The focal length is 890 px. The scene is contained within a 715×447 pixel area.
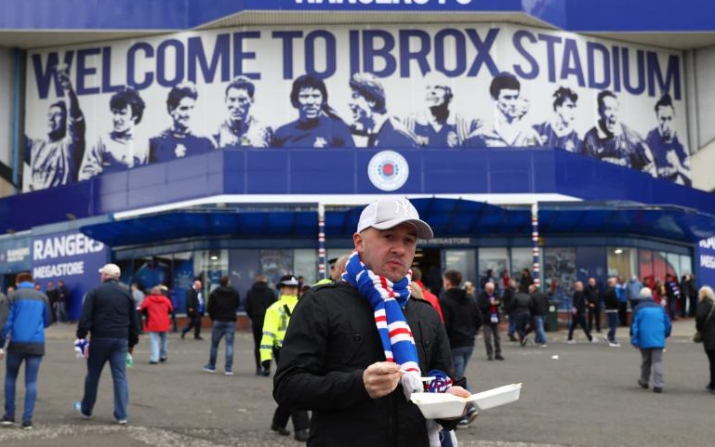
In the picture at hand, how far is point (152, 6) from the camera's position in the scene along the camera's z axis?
133 ft

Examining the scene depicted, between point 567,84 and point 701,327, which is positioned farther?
point 567,84

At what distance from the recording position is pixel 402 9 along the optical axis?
3803 centimetres

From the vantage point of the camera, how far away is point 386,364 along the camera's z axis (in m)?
2.86

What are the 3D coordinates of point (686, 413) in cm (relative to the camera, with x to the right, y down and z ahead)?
(410, 236, 1100)

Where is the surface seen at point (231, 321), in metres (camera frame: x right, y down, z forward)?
(-2.27, 1.77, 16.24)

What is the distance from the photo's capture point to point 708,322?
13.2 metres

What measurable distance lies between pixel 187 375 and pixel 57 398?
327 cm

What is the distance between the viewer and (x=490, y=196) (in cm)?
3402

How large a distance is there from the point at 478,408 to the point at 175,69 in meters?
39.1

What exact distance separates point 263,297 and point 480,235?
2012cm

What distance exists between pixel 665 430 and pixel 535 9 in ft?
105

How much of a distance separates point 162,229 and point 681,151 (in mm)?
26871

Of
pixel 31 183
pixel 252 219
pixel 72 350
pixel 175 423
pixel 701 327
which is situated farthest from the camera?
pixel 31 183

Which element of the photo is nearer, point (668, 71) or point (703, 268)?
point (703, 268)

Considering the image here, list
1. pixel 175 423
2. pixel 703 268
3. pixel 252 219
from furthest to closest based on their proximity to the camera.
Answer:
pixel 703 268 → pixel 252 219 → pixel 175 423

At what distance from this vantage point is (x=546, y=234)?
33840mm

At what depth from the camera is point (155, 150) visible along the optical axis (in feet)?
132

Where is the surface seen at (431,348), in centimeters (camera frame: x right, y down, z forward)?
(28, 47, 333)

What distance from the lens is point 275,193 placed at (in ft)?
110

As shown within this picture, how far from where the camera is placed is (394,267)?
10.5ft

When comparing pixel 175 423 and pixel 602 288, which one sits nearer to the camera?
pixel 175 423

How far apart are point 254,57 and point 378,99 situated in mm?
5758
